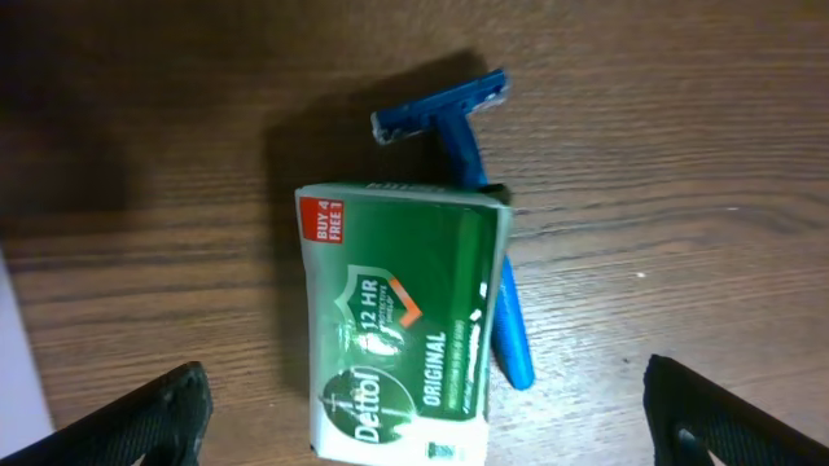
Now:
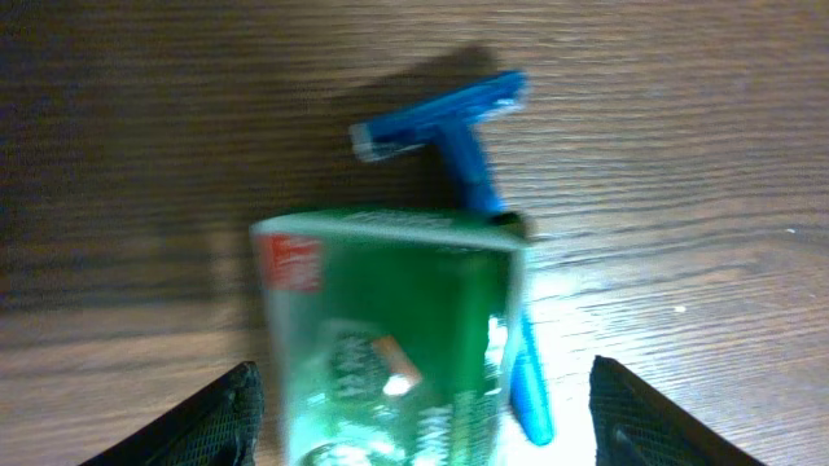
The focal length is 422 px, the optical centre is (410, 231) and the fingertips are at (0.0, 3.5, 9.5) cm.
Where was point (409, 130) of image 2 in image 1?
[416, 118]
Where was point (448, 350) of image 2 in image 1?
[445, 290]
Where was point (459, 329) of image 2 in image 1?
[455, 274]
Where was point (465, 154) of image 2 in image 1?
[460, 139]
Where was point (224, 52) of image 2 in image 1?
[266, 55]
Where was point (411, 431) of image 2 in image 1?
[412, 357]
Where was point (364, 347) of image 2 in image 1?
[375, 289]
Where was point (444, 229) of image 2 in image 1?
[446, 194]
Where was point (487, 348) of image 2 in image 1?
[479, 288]
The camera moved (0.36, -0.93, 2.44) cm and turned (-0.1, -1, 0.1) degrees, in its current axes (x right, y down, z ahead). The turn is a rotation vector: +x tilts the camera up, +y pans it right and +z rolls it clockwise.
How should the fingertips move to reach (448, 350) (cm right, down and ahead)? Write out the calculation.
In image 1: (445, 290)
Lens distortion: small
With the camera's turn undone = (445, 290) rotated by (0.1, 1, -0.1) degrees = (453, 289)
Disparity in y = 289 − 350 = -61 px
Pixels from centre = 289 − 231 = 58 px
Depth = (focal length × move down − pixels from centre × move ahead) / disparity = (422 × (-0.93) − 58 × 2.44) / (-61) = (-392.46 − 141.52) / (-61) = -533.98 / (-61) = 8.8 cm
Right of the camera = (x − centre x) × depth / focal length = (448 − 410) × 8.8 / 422 = 0.8 cm
Down from the camera = (y − centre y) × depth / focal length = (350 − 231) × 8.8 / 422 = 2.5 cm
Offset = (right, down, depth) − fingertips = (0.8, 2.5, 8.8) − (0.0, 3.5, 9.5) = (0.8, -1.0, -0.7) cm
Would closing now pinch that exact spot? maybe
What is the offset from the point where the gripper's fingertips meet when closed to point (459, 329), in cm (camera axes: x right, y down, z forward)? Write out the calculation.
In image 1: (455, 274)
Lens distortion: small
With the camera's turn undone = (455, 274) rotated by (0.1, 1, -0.1) degrees = (463, 273)
Disparity in y = 273 − 329 = -56 px
Pixels from centre = 273 − 231 = 42 px
Depth = (focal length × move down − pixels from centre × move ahead) / disparity = (422 × (-0.93) − 42 × 2.44) / (-56) = (-392.46 − 102.48) / (-56) = -494.94 / (-56) = 8.8 cm
Right of the camera = (x − centre x) × depth / focal length = (459 − 410) × 8.8 / 422 = 1.0 cm
Down from the camera = (y − centre y) × depth / focal length = (329 − 231) × 8.8 / 422 = 2.0 cm
Offset = (right, down, depth) − fingertips = (1.0, 2.0, 8.8) − (0.0, 3.5, 9.5) = (1.0, -1.5, -0.7) cm
Would closing now pinch that exact spot? maybe
